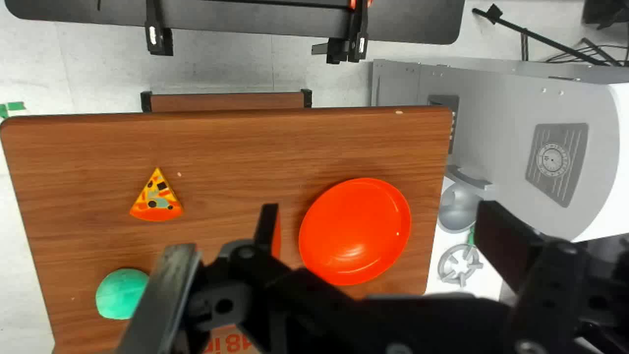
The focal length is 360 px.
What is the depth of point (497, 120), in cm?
65.0
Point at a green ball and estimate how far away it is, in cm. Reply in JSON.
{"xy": [123, 284], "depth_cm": 45.8}
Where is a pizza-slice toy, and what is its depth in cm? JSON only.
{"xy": [156, 207], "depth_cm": 46.3}
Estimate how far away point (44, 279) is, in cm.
47.2
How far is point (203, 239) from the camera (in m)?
0.513
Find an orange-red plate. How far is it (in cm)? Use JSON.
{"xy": [355, 231], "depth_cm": 58.2}
